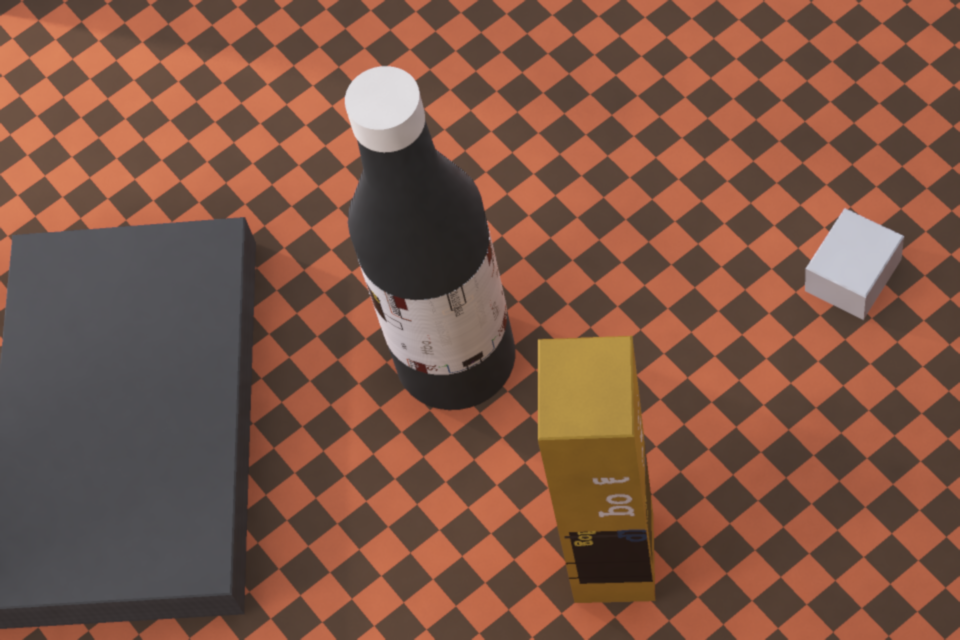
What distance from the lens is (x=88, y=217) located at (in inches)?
44.09

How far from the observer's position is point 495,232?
1.087 m

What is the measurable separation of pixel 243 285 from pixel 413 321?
0.132m

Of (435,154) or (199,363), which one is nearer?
(435,154)

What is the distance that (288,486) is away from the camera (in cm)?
103.5

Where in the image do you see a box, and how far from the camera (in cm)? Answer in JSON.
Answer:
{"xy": [126, 423], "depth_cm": 103.0}

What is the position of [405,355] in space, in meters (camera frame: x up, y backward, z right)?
(-0.017, -1.002, -0.035)

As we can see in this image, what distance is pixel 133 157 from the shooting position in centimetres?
113.4

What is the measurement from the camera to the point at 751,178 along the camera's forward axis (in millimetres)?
1084

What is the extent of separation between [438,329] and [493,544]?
112 millimetres

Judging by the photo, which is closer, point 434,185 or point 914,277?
point 434,185

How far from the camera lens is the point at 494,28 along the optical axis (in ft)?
3.757

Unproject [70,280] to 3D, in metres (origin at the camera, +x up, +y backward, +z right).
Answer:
(0.020, -1.070, -0.205)

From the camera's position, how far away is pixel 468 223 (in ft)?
3.021

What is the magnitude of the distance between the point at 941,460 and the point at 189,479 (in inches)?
13.91

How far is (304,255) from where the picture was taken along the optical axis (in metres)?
1.094

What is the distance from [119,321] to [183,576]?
0.464ft

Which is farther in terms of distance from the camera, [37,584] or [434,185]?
[37,584]
